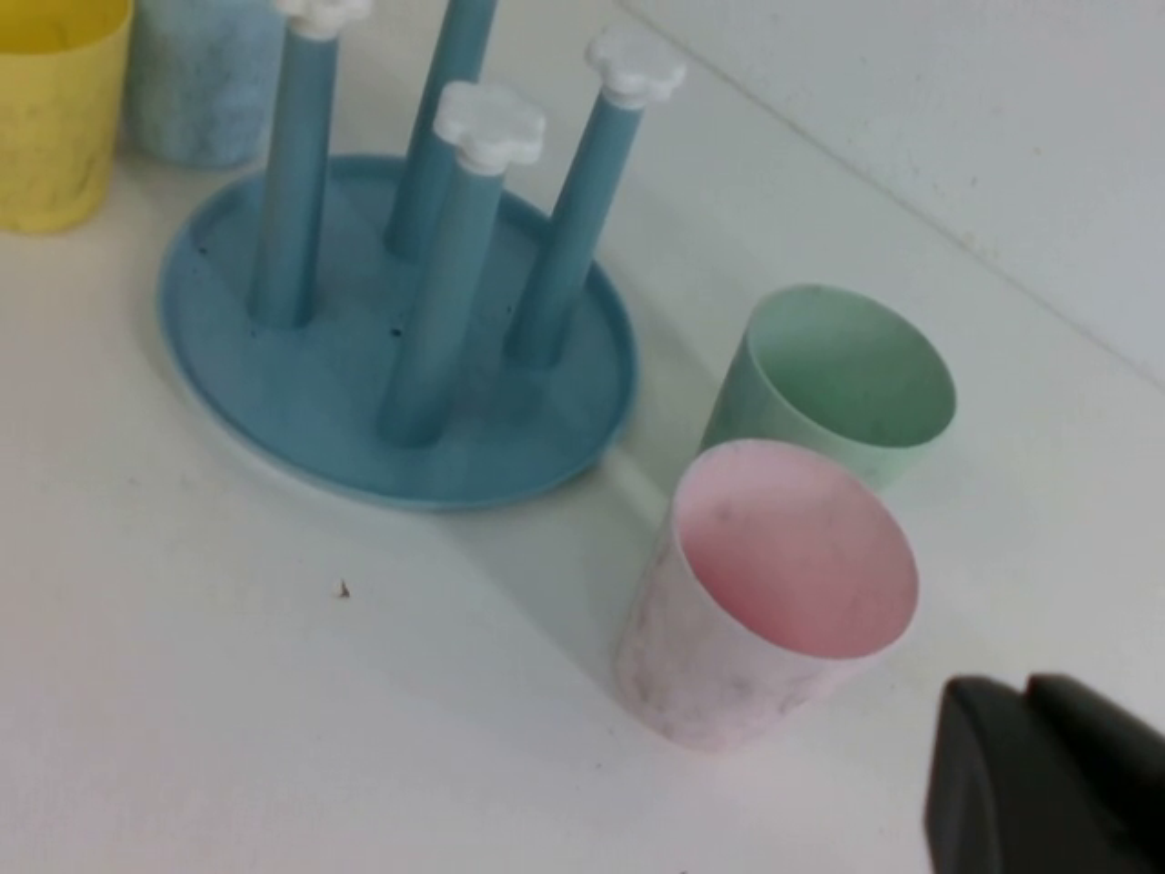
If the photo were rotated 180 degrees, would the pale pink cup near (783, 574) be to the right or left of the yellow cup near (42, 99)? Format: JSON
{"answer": "left"}
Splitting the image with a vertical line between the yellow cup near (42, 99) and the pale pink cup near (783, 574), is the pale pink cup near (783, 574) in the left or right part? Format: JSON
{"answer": "right"}
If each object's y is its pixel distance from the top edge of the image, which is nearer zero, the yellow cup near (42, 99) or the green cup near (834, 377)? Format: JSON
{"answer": "the yellow cup"}
